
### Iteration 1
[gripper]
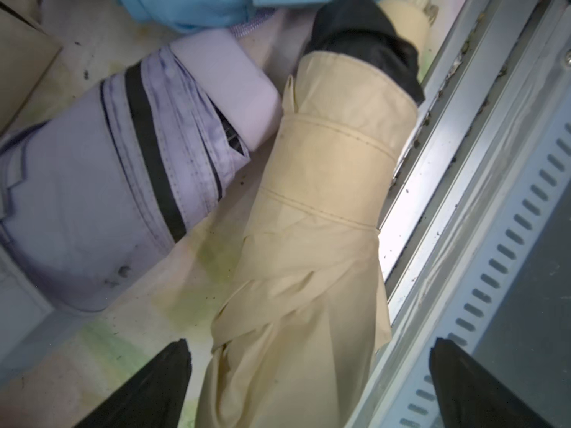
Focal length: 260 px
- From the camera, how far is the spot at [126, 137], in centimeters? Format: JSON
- {"estimate_cm": 10.2}
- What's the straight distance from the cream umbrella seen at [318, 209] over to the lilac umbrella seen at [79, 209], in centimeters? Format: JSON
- {"estimate_cm": 8.5}

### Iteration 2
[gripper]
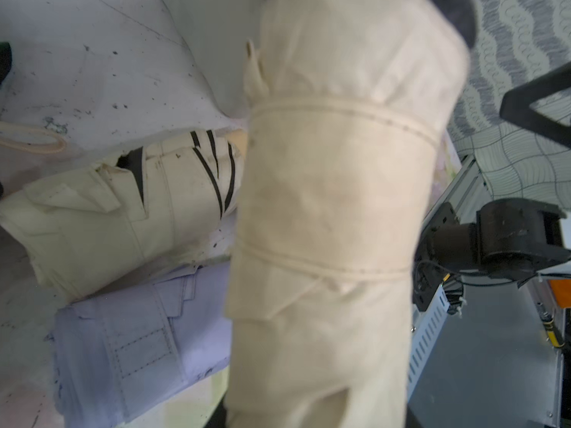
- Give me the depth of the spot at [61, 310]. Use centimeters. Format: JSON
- {"estimate_cm": 15.5}
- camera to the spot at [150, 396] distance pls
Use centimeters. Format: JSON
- {"estimate_cm": 14.5}
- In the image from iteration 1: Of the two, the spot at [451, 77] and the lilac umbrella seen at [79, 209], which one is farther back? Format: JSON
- {"estimate": "spot at [451, 77]"}
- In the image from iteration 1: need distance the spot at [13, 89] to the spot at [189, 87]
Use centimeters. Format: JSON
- {"estimate_cm": 7.3}
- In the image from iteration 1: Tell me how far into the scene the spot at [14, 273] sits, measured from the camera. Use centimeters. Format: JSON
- {"estimate_cm": 9.5}
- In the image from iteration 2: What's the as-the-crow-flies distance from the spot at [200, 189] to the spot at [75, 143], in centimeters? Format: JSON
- {"estimate_cm": 9.2}
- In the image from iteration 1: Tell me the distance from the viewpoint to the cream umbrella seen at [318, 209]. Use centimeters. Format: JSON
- {"estimate_cm": 8.8}
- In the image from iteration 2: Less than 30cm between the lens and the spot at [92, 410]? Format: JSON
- {"estimate": true}
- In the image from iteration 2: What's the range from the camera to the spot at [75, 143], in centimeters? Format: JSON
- {"estimate_cm": 19.2}
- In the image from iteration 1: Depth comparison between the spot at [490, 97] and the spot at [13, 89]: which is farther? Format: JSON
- {"estimate": "spot at [490, 97]"}
